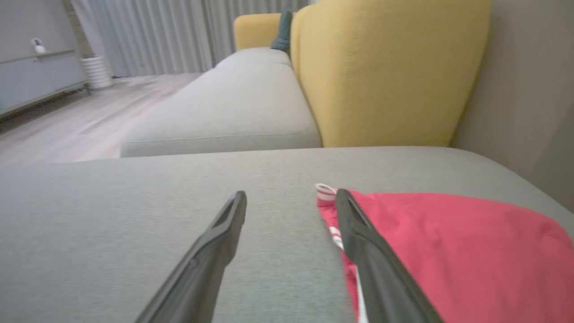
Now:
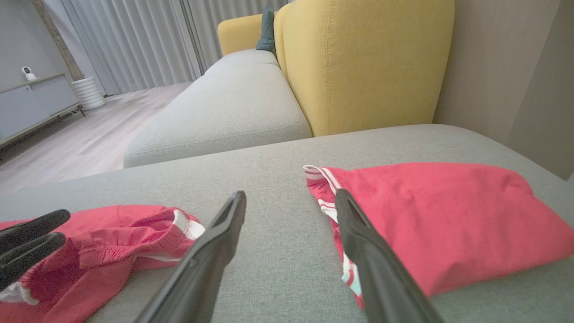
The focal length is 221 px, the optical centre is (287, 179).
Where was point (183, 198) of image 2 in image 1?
[176, 203]
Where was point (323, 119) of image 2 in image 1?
[336, 129]
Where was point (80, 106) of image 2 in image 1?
[86, 85]
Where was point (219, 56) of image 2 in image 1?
[233, 51]
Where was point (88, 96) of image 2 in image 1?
[95, 75]
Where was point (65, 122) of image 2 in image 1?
[70, 99]
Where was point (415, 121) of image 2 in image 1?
[431, 142]
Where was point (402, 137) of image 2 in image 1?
[421, 160]
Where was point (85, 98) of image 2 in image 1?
[92, 77]
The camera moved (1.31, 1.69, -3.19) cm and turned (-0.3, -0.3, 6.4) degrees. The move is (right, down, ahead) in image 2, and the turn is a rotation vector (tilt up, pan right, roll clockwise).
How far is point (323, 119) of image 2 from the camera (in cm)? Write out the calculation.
Match in image 1: (336, 129)
Lens distortion: small
With the camera's turn undone = (336, 129) rotated by (0.3, 0.3, -6.4) degrees = (331, 122)
Shift in x = 331 - 323 = 8 px, too small to triangulate
Depth ≈ 58.1 cm
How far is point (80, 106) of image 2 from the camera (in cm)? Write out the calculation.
Match in image 1: (86, 85)
Lens distortion: too large to triangulate
Depth ≈ 252.1 cm
